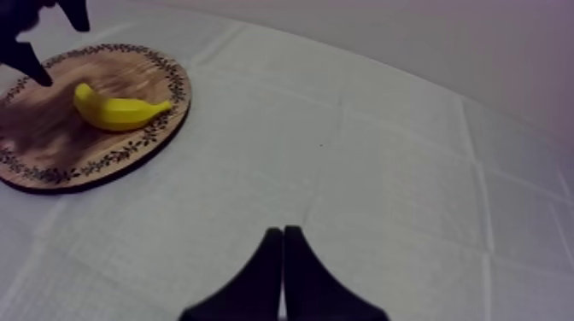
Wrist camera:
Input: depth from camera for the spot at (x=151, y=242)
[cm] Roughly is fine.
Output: 27
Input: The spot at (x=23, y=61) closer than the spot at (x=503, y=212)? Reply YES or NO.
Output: YES
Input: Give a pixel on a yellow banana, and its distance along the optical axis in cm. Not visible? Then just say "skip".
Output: (x=115, y=111), 32 cm
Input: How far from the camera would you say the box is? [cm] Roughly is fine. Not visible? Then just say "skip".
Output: skip
